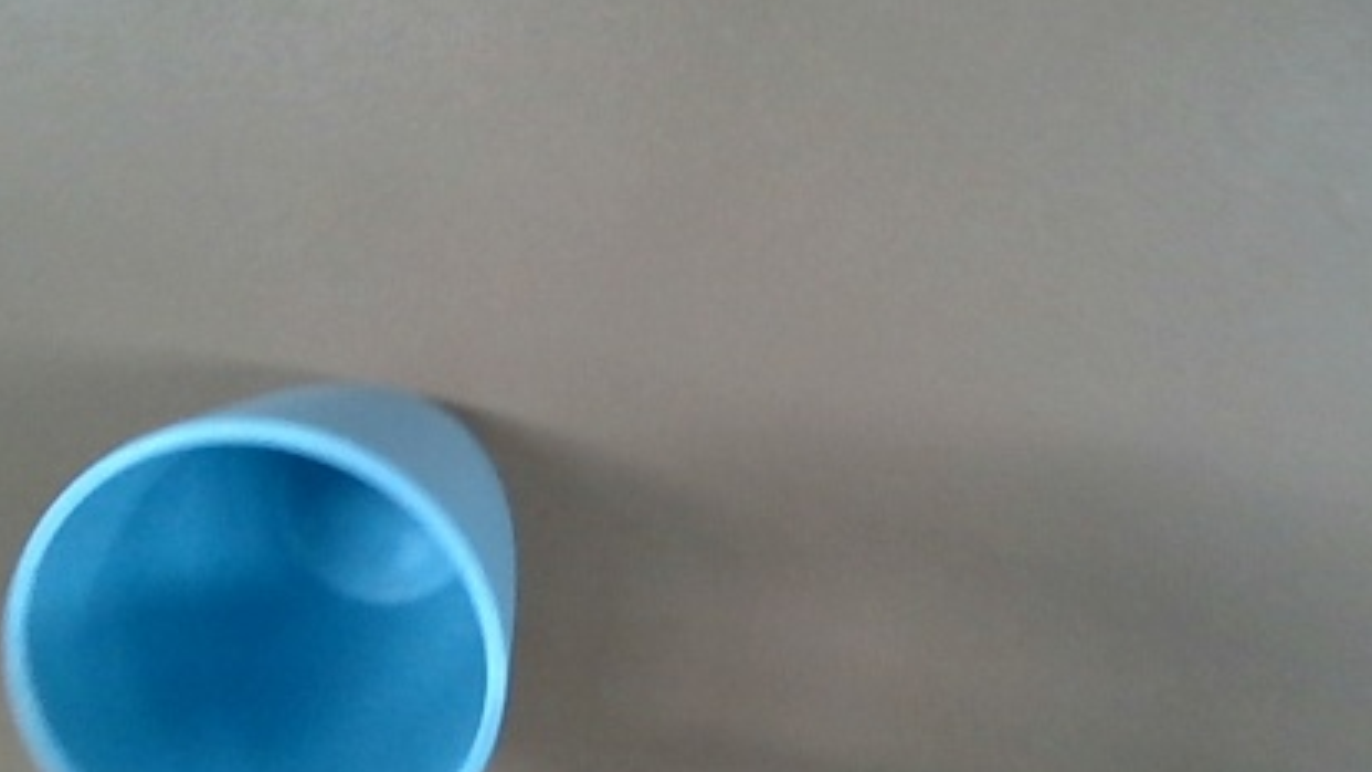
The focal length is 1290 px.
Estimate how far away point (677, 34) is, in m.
0.274
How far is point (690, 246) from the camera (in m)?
0.285
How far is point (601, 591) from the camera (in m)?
0.304
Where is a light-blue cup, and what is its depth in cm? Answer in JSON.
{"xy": [260, 611], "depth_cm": 28.4}
